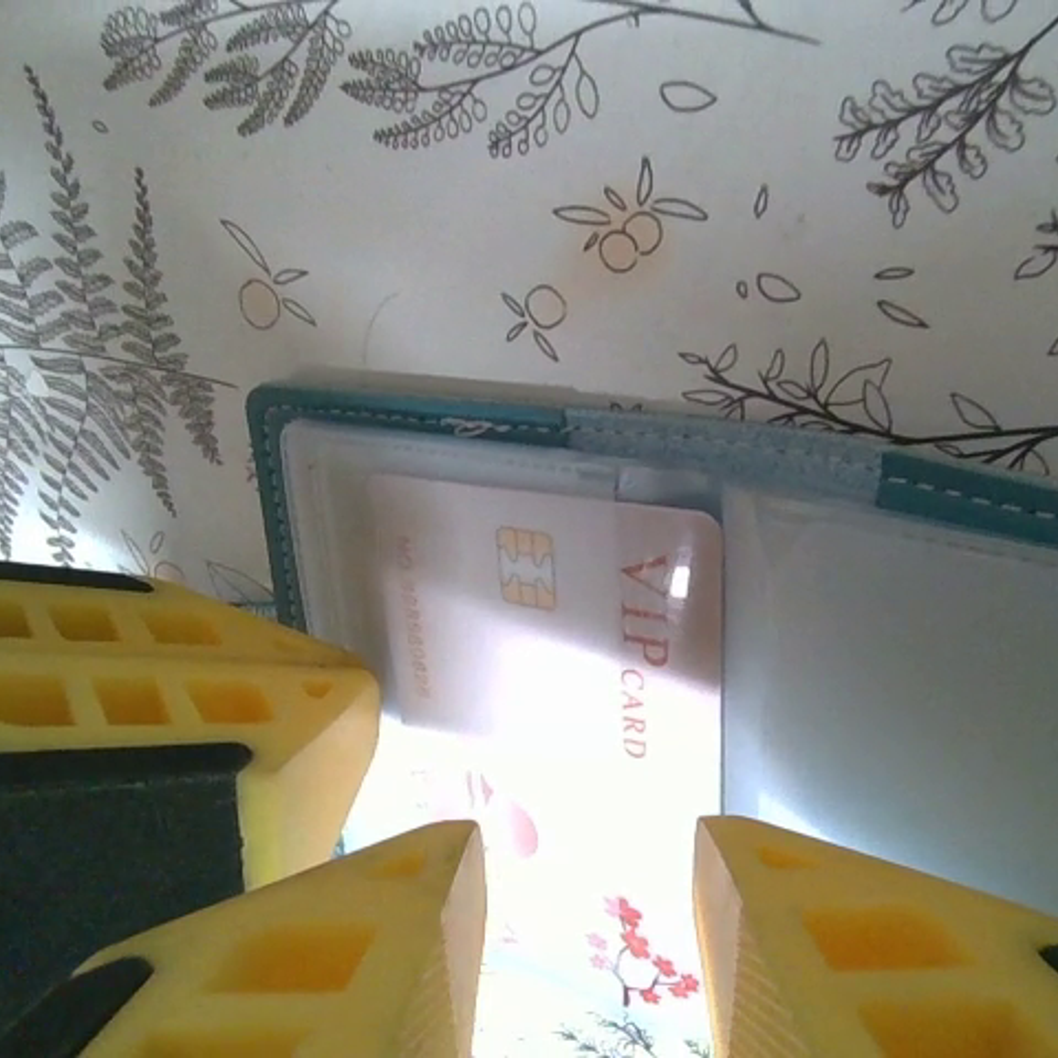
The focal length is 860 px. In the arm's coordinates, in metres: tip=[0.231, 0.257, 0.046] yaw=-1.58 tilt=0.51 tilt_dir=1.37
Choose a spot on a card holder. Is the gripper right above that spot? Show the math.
Card holder: pixel (1001, 682)
Where the gripper would land: (685, 732)
Gap right in the picture ≈ 0.037 m
Gap up in the picture ≈ 0.016 m
Picture right, in the arm's axes = (cos(yaw), sin(yaw)) = (cos(-1.58), sin(-1.58)) = (-0.009, -1.000)
Picture up, in the arm's axes = (-sin(yaw), cos(yaw)) = (1.000, -0.009)
Move = gap right * picture right + gap up * picture up = 0.037 * (-0.009, -1.000) + 0.016 * (1.000, -0.009) = (0.016, -0.037) m
Target = tip + move = (0.231, 0.257) + (0.016, -0.037) = (0.247, 0.220) m
Length of the move = sqrt(0.016^2 + (-0.037)^2) = 0.040 m
Lined up (within 0.02 m)? 0.040 >= 0.02, so no
